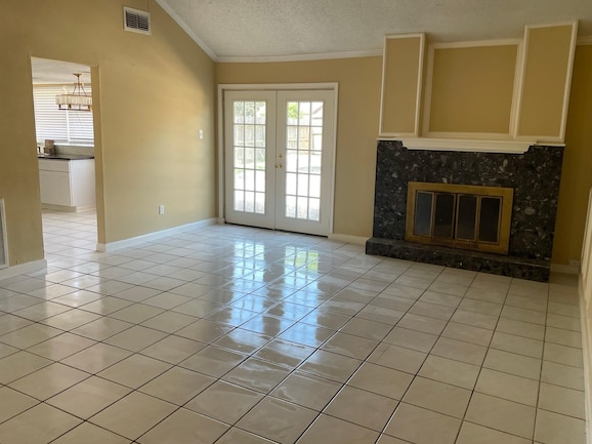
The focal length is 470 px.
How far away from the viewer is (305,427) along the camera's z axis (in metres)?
2.38

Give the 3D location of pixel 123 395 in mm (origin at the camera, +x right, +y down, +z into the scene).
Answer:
(-954, 957, 2600)

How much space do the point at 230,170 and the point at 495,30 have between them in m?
3.95

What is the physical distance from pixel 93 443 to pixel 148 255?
3296mm

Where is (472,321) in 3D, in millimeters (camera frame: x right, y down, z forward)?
(1402, 788, 3735)

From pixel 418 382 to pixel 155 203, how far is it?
4287mm

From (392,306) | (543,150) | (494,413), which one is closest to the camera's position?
(494,413)

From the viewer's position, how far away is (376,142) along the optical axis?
230 inches

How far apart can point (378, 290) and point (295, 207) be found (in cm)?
254

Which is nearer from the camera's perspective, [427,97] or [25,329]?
[25,329]

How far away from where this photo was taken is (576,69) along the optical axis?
4.70 meters

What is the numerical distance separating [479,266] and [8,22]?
513 cm

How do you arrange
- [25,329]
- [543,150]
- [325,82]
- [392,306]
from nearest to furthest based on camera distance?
[25,329] → [392,306] → [543,150] → [325,82]

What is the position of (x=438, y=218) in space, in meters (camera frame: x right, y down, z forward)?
(1.64, -0.04, 5.38)

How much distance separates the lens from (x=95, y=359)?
2.97 meters

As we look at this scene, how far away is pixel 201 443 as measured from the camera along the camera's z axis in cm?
223

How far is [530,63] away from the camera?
15.4 ft

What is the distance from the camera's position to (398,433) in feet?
7.72

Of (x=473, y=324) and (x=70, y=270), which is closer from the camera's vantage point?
(x=473, y=324)

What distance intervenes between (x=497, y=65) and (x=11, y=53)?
4.86 metres

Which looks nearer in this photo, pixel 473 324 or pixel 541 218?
pixel 473 324

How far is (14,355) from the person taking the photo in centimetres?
299

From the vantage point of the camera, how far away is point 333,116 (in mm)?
6116
